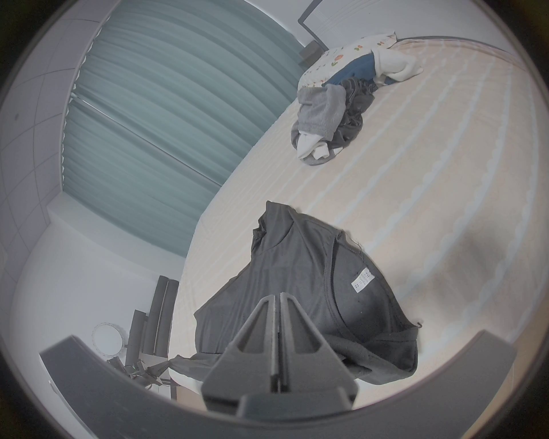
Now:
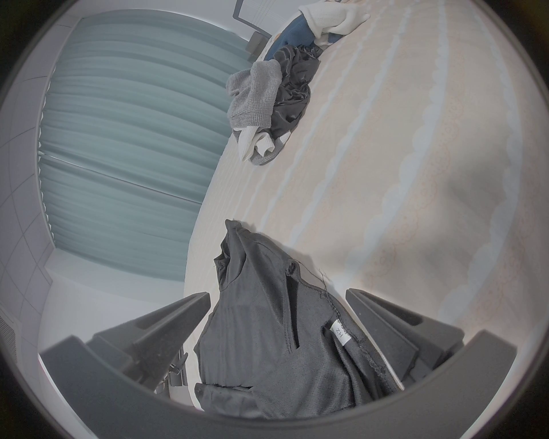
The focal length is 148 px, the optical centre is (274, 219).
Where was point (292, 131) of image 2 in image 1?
[343, 147]
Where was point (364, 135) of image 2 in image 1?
[397, 167]
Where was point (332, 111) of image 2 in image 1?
[378, 144]
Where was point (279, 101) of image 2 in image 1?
[342, 124]
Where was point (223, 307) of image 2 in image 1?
[253, 271]
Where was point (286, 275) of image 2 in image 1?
[334, 240]
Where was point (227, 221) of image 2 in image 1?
[268, 202]
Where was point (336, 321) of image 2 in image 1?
[364, 269]
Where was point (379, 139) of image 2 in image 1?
[405, 172]
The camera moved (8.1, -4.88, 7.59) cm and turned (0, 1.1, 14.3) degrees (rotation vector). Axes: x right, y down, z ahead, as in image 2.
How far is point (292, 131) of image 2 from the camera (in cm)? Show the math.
In image 1: (343, 147)
Lens distortion: too large to triangulate
Depth: about 24.2 cm
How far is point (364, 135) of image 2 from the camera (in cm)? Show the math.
In image 1: (397, 167)
Lens distortion: too large to triangulate
Depth: about 12.3 cm
